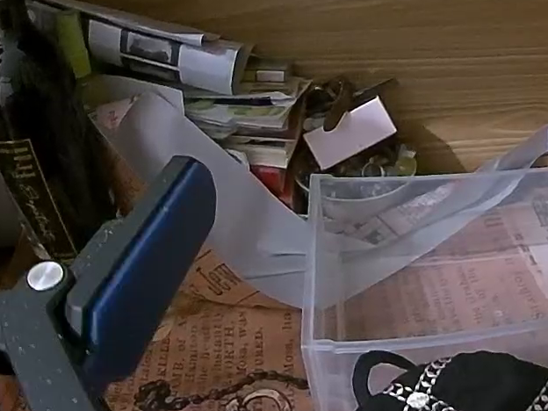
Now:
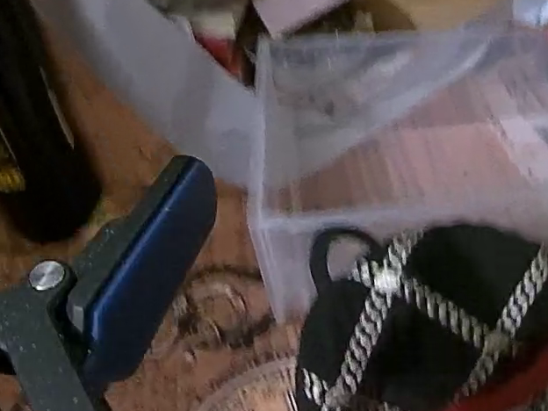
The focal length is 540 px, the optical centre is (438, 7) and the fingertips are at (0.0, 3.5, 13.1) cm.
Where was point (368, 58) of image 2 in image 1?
[410, 189]
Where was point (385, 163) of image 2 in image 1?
[424, 291]
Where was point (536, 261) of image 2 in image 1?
[546, 385]
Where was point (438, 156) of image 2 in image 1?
[472, 284]
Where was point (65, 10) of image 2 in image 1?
[131, 140]
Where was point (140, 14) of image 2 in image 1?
[200, 145]
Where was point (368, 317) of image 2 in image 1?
out of view
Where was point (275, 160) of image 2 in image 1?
[323, 283]
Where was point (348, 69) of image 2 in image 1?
[391, 200]
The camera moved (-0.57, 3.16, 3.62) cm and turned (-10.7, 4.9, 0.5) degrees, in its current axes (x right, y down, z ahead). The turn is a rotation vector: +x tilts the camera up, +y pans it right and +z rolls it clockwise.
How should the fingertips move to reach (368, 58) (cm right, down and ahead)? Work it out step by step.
Match in image 1: (410, 189)
Lens distortion: too large to triangulate
Depth by eye ≈ 36.9 cm
Right of the camera = (x − centre x) × depth ÷ focal length = (368 − 438) × 36.9 ÷ 540 = -4.8 cm
Down from the camera = (y − centre y) × depth ÷ focal length = (58 − 7) × 36.9 ÷ 540 = 3.5 cm
Offset = (right, down, depth) − fingertips = (-4.8, 3.5, 36.9) − (0.0, 3.5, 13.1) = (-4.8, 0.0, 23.8) cm
Would closing now pinch that exact spot? no
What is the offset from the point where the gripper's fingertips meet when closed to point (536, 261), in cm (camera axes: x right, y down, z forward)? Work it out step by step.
Match in image 1: (546, 385)
Lens distortion: too large to triangulate
Depth by eye ≈ 18.7 cm
Right of the camera ≈ 3.7 cm
Down from the camera ≈ 9.7 cm
Offset = (right, down, depth) − fingertips = (3.7, 9.7, 18.7) − (0.0, 3.5, 13.1) = (3.7, 6.2, 5.6) cm
Would closing now pinch that exact spot? no
